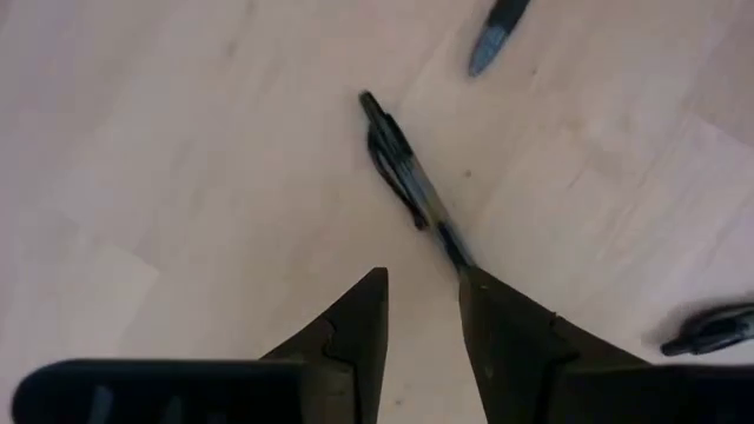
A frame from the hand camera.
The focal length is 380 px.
If I'm the end effector, what's the offset to the pen from my fingertips in cm? Spell it out.
zero centimetres to the left, then two centimetres up, then four centimetres forward
